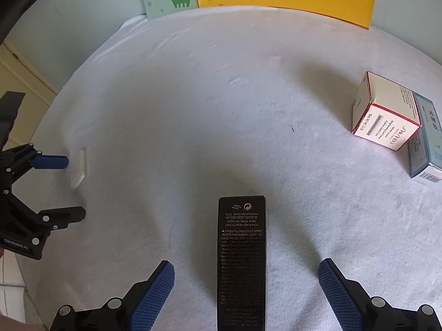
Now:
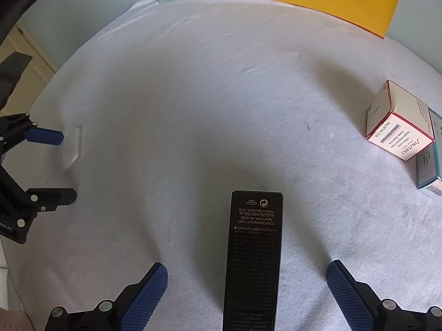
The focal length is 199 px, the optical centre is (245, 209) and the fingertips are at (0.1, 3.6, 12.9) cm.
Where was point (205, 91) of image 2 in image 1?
[195, 104]
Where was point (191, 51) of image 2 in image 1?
[181, 66]
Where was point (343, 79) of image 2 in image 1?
[327, 77]
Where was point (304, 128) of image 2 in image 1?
[289, 131]
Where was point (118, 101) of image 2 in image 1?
[118, 122]
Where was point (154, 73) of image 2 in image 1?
[149, 93]
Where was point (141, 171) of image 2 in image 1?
[142, 185]
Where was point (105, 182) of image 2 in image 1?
[108, 196]
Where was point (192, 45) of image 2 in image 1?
[182, 60]
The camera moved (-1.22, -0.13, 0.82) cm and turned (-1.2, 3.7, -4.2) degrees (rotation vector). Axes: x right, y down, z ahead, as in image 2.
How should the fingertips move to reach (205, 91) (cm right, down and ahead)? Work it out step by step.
Match in image 1: (195, 104)
Lens distortion: large, but it has little effect on this depth
Corrected for the turn = (195, 104) rotated by (1.2, -3.7, 4.2) degrees = (189, 93)
Parallax in x = 189 − 205 = -16 px
Pixels from centre = 189 − 245 = -56 px
Depth = (focal length × move right − pixels from centre × move ahead) ÷ parallax = (199 × (-1.22) − (-56) × 0.82) ÷ (-16) = (-242.78 − (-45.92)) ÷ (-16) = -196.86 ÷ (-16) = 12.3 cm
Right of the camera ≈ -2.9 cm
Down from the camera ≈ -8.5 cm
Offset = (right, down, depth) − fingertips = (-2.9, -8.5, 12.3) − (0.1, 3.6, 12.9) = (-3.0, -12.1, -0.6) cm
Between the fingers? no
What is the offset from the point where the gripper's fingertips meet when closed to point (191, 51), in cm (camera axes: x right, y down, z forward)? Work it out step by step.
Match in image 1: (181, 66)
Lens distortion: large, but it has little effect on this depth
Corrected for the turn = (181, 66) rotated by (1.2, -3.7, 4.2) degrees = (177, 51)
Parallax in x = 177 − 191 = -14 px
Pixels from centre = 177 − 245 = -68 px
Depth = (focal length × move right − pixels from centre × move ahead) ÷ parallax = (199 × (-1.22) − (-68) × 0.82) ÷ (-14) = (-242.78 − (-55.76)) ÷ (-14) = -187.02 ÷ (-14) = 13.4 cm
Right of the camera ≈ -5.0 cm
Down from the camera ≈ -14.5 cm
Offset = (right, down, depth) − fingertips = (-5.0, -14.5, 13.4) − (0.1, 3.6, 12.9) = (-5.1, -18.1, 0.5) cm
Between the fingers? no
